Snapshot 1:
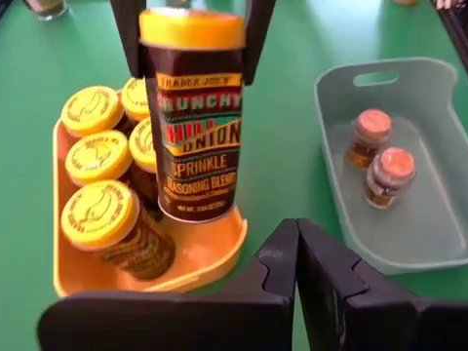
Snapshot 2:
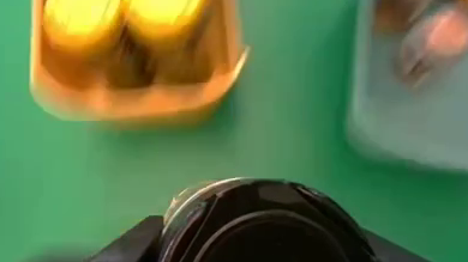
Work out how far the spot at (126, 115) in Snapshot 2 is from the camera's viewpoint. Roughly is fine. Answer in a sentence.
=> The camera is separated from the spot at (126, 115) in Snapshot 2 by 26 cm.
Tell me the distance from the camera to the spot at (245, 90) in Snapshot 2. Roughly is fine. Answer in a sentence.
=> The camera's distance to the spot at (245, 90) in Snapshot 2 comes out to 34 cm.
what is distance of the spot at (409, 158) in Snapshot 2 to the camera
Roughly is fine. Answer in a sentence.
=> The range from the camera to the spot at (409, 158) in Snapshot 2 is 33 cm.
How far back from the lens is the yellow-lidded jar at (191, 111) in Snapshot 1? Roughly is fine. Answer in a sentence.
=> Measured from the camera, the yellow-lidded jar at (191, 111) in Snapshot 1 is 14 cm away.
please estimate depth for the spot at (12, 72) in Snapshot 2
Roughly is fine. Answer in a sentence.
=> In camera coordinates, the spot at (12, 72) in Snapshot 2 has a depth of 34 cm.
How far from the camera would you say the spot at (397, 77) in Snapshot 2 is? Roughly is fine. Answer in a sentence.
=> By my estimate, the spot at (397, 77) in Snapshot 2 is 33 cm from the camera.
